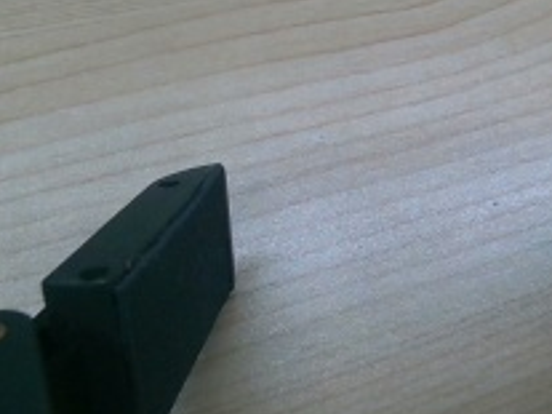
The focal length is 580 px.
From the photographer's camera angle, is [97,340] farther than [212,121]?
No

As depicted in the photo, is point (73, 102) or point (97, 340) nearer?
point (97, 340)

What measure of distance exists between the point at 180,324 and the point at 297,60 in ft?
0.247

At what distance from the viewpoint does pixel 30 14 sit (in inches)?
5.77

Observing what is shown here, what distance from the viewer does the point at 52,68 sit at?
0.454 feet

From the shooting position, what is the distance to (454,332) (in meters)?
0.102

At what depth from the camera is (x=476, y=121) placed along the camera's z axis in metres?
0.121

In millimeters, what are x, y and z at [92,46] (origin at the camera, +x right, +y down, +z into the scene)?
(-41, -37, 140)

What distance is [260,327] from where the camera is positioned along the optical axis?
0.107 meters

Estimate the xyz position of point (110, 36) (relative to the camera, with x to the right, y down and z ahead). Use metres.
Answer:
(-0.037, -0.040, 0.141)

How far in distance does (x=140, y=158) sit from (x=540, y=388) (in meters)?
0.089

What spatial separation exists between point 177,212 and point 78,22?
8.5cm

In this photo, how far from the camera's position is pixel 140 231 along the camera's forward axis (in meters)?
0.075

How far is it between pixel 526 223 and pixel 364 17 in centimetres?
6.3

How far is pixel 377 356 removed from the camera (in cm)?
10.2

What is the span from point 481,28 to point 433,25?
0.47 inches

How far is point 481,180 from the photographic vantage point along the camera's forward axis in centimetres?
11.5

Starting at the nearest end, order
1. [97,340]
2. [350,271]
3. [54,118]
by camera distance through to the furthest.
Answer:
[97,340] → [350,271] → [54,118]

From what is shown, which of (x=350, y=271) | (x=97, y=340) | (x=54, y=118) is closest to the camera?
(x=97, y=340)

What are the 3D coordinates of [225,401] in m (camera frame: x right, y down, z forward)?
(-0.008, 0.032, 0.102)

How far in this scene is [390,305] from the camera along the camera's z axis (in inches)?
4.17

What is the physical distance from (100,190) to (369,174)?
0.053 meters
